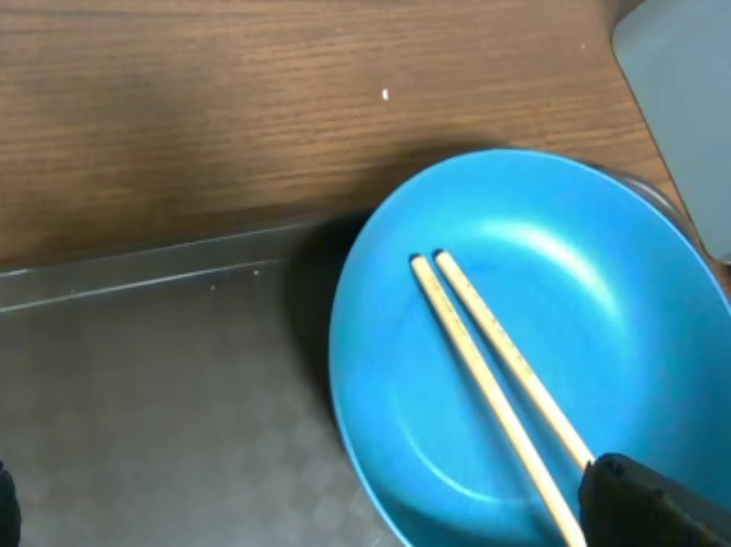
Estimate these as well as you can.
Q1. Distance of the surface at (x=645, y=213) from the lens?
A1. Maybe 30.9 centimetres.

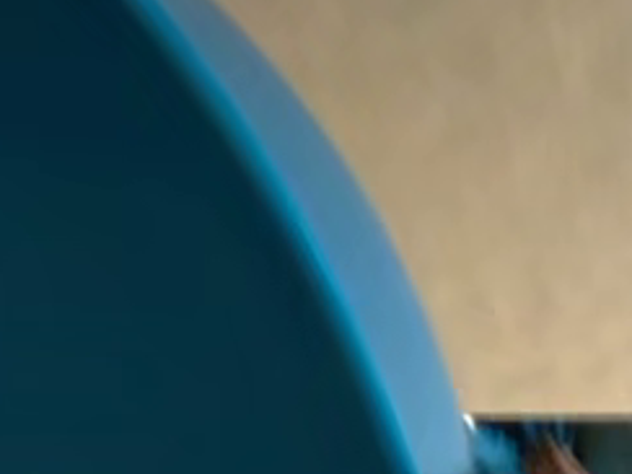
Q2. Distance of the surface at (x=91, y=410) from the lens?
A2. Maybe 13.7 centimetres.

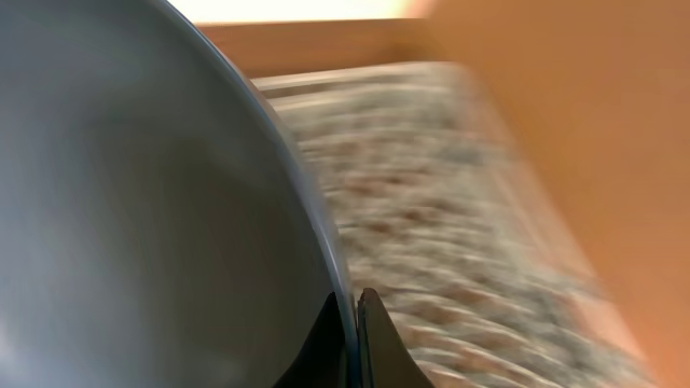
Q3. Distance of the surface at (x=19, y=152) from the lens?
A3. Maybe 13.8 centimetres.

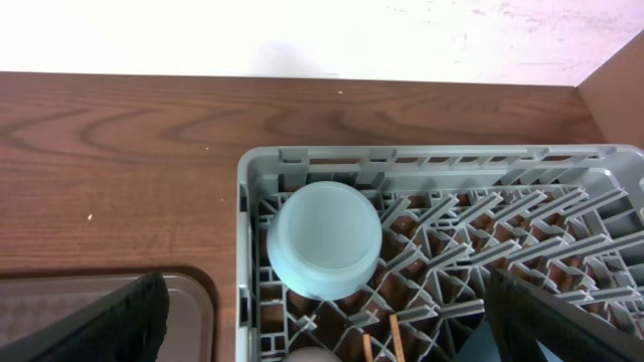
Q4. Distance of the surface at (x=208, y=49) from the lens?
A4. Maybe 45.2 centimetres.

